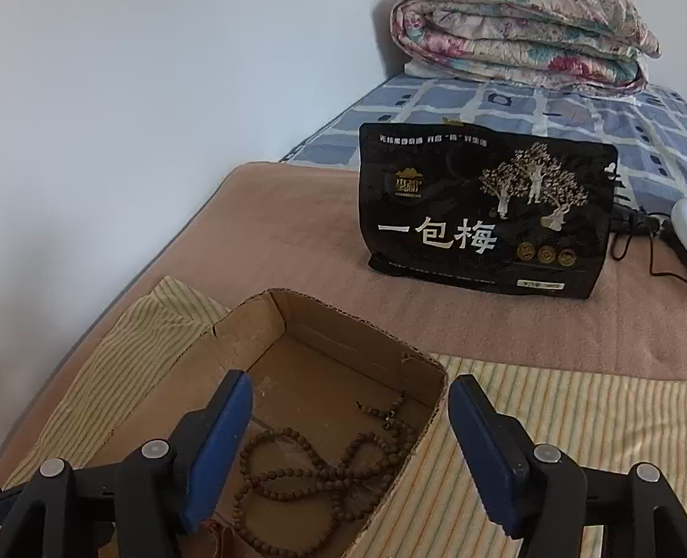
[request] depth from camera for the surface at 342,516
(in inches) Round it. Tell me briefly.
[reply] The range from the camera to the surface at 342,516 is 9 inches.
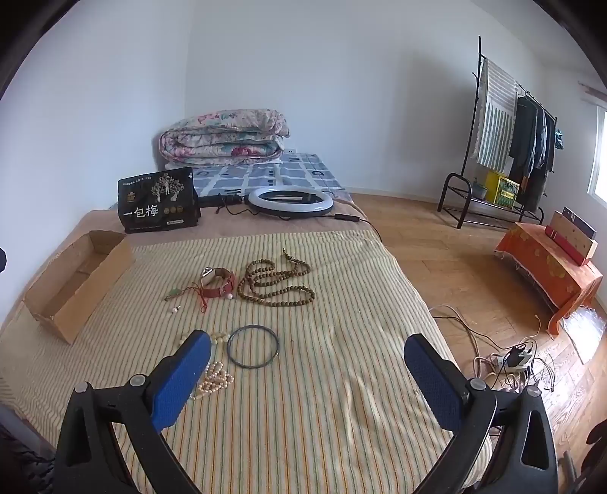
[request] depth from camera for the surface at 365,351
(in inches) Round it. Tell me briefly.
[reply] The range from the camera to the surface at 365,351 is 12 inches.
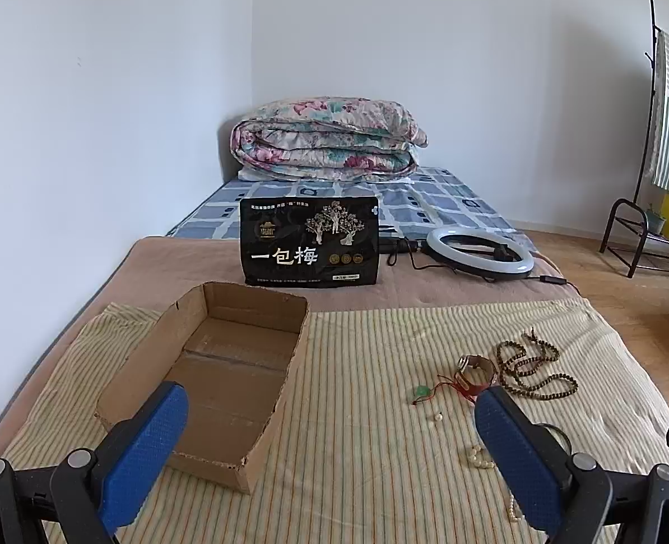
[request] depth from camera for the surface at 65,97
(in inches) Round it. Tell me briefly.
[reply] The range from the camera to the surface at 65,97 is 15 inches.
